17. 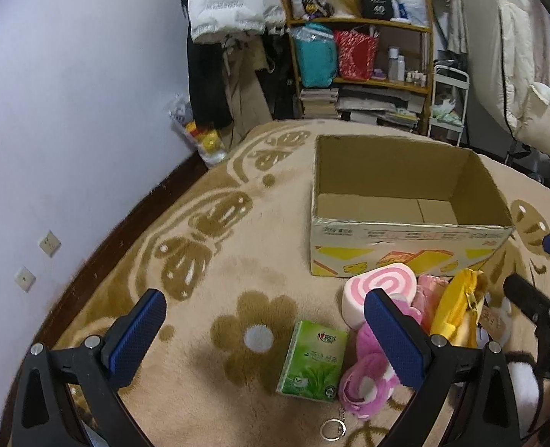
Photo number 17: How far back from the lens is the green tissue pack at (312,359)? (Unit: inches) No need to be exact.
Depth: 7 inches.

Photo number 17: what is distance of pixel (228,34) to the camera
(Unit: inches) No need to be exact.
It's about 28 inches away.

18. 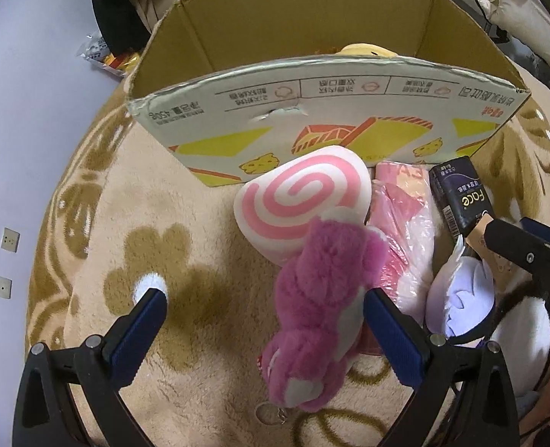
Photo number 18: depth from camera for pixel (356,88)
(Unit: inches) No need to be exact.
I'd estimate 3 inches.

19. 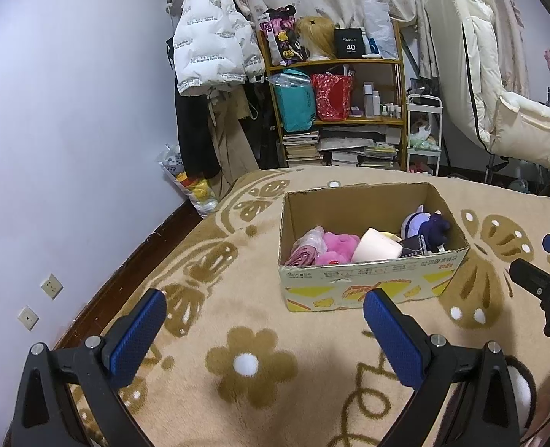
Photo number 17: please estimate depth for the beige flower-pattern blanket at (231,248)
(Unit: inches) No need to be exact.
13 inches, roughly.

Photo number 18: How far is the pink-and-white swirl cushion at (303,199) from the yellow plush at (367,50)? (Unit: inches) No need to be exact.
About 6 inches apart.

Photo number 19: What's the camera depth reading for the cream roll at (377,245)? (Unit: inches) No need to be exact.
Depth: 10 inches.

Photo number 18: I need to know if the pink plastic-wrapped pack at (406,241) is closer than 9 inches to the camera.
yes

